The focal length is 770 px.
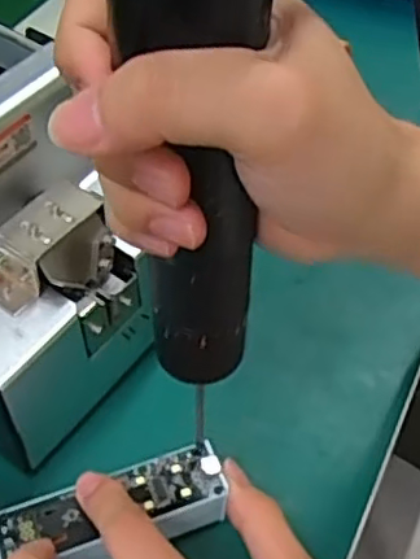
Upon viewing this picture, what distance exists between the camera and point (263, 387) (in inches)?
15.64

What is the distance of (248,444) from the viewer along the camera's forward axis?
0.38m

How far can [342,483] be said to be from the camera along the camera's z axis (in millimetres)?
373

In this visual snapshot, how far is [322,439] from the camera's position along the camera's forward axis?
387 mm

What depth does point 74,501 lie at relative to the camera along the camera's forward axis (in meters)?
0.33

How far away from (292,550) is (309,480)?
0.191ft

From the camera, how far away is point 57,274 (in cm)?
33.3

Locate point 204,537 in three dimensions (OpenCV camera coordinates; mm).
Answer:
(-3, 111, 352)

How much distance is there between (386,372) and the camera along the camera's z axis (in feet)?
1.32

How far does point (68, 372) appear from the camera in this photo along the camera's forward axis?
0.37m

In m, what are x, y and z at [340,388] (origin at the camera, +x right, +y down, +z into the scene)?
(0.066, 0.054, 0.401)

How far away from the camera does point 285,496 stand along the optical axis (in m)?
0.37

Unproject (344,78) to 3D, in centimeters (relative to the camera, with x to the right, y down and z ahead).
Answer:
(3.5, -5.2, 19.3)
